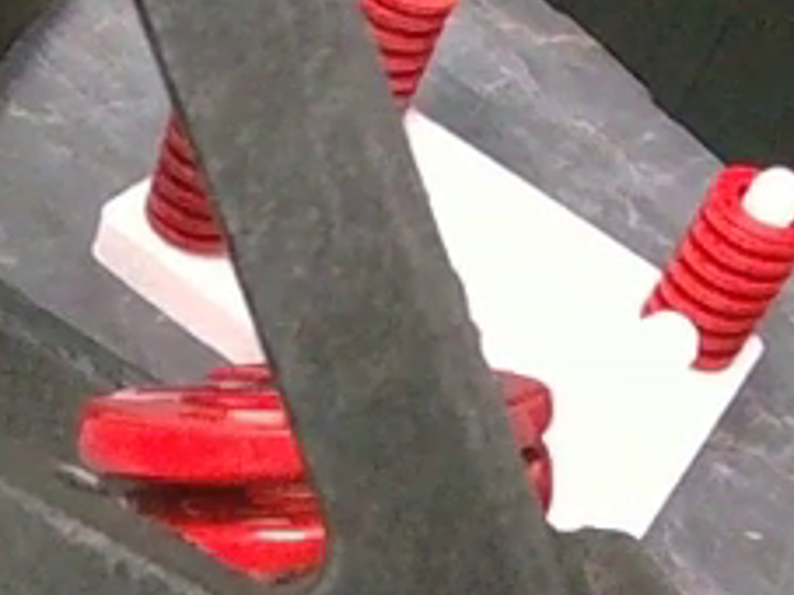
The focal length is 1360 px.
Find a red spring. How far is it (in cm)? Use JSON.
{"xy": [729, 271], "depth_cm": 35.1}
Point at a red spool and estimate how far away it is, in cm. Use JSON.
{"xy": [403, 19], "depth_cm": 38.3}
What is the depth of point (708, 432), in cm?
35.5
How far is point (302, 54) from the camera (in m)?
0.064
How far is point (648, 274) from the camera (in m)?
0.397
